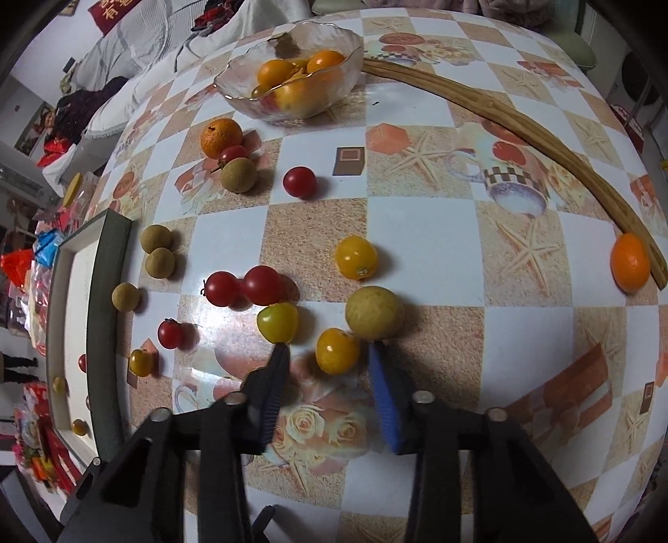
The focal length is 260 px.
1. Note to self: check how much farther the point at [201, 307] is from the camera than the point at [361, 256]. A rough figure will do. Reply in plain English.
4 centimetres farther.
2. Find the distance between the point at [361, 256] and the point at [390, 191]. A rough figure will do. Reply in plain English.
The distance is about 5 centimetres.
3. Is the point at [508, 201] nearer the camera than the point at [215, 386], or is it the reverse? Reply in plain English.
Pretty sure it's the point at [508, 201].
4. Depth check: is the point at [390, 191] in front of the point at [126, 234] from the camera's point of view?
yep
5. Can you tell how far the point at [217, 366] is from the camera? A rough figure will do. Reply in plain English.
It's roughly 15 centimetres from the lens.
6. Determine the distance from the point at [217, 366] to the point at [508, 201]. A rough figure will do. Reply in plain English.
Somewhere around 21 centimetres.
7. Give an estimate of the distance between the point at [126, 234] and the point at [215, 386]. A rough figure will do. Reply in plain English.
Approximately 19 centimetres.
